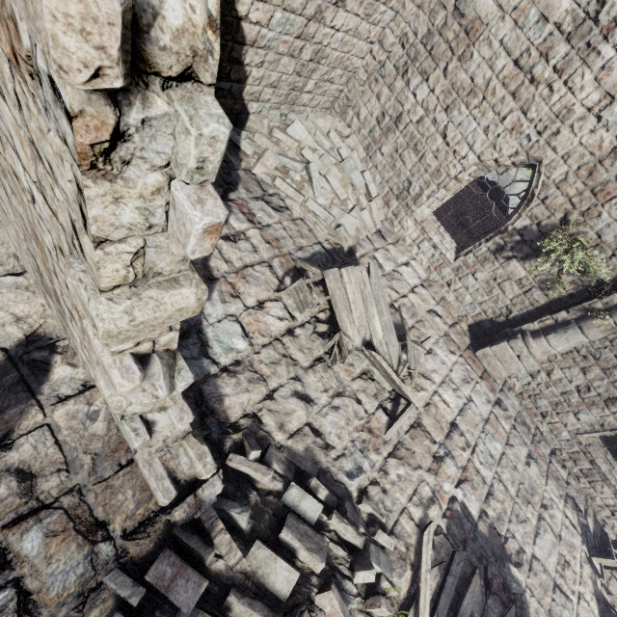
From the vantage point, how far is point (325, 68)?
28.3 ft

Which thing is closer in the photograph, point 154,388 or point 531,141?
point 154,388

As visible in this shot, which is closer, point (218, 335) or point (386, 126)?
point (218, 335)

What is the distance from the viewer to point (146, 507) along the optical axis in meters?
4.10

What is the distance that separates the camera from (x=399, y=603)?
5.20m

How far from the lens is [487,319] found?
984cm

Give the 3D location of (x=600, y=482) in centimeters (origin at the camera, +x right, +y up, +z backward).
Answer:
(875, -522, -926)

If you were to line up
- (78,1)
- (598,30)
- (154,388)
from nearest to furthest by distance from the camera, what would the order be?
1. (78,1)
2. (154,388)
3. (598,30)

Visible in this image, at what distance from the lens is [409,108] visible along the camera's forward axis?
9.11 meters

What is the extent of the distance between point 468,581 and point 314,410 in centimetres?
447

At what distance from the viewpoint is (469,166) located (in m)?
8.63

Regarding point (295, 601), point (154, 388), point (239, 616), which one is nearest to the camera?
point (154, 388)

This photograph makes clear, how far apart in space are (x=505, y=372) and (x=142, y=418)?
31.8 ft

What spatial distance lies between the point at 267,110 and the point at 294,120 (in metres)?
0.82

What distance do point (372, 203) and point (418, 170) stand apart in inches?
66.6

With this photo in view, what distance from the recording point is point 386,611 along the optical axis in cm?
471

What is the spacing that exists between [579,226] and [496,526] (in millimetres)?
7380

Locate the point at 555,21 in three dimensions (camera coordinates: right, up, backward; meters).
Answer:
(5.31, 6.16, -6.63)

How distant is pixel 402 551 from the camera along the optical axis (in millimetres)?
5625

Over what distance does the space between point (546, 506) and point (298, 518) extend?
7951 mm

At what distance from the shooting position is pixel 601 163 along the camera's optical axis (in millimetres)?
6910

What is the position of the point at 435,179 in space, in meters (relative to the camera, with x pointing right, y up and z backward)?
(3.84, 3.89, -9.34)

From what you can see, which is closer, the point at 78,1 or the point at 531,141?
the point at 78,1
